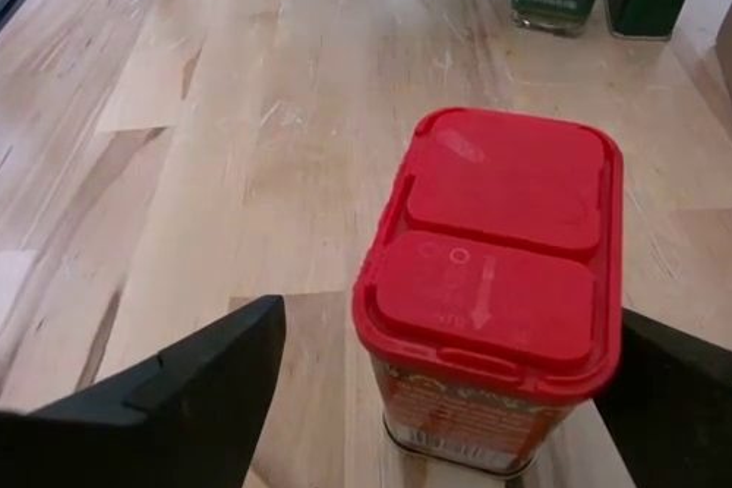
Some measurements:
<question>Pushing the red lid from its left side in the image, would it travel toward the middle or the edge of the photo?</question>
<answer>The edge</answer>
<question>Which side of the frame, left or right, holds the red lid?</question>
<answer>Right</answer>
